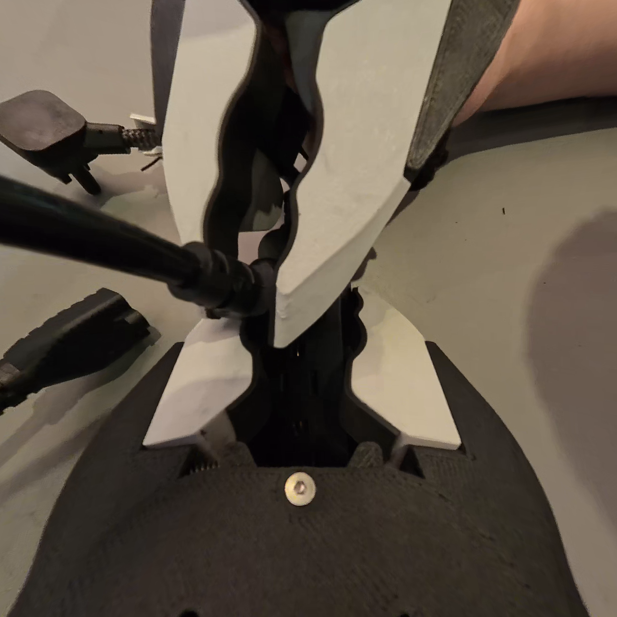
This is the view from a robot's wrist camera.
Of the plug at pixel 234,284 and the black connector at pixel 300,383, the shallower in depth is the plug.
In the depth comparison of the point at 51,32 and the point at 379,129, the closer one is the point at 379,129.
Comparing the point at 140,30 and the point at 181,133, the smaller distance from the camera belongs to the point at 181,133.
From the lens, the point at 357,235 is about 64 mm away.
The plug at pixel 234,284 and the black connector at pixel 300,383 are 85 mm apart.
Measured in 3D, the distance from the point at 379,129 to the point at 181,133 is 56 mm.
